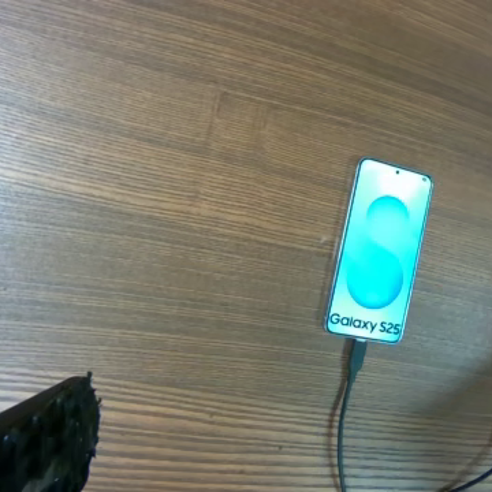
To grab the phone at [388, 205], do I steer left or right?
right
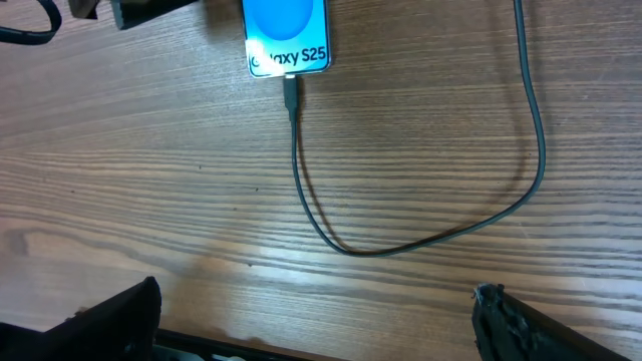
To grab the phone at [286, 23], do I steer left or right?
left
